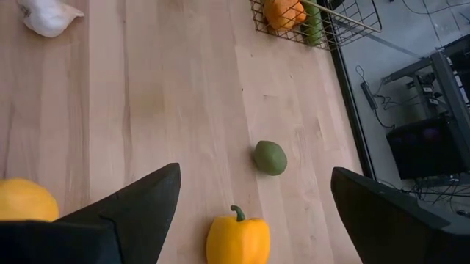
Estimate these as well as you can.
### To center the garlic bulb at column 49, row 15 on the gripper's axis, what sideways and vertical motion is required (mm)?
Left by 221 mm / up by 87 mm.

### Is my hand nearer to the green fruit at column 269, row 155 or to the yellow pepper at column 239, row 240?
The yellow pepper.

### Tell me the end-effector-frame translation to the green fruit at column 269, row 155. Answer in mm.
Right by 39 mm / down by 107 mm / forward by 240 mm.

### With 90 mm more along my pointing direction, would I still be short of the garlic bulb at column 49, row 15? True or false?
True.

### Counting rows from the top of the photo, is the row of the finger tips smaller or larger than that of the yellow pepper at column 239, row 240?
Smaller.

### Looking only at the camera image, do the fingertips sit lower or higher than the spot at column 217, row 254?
Higher.

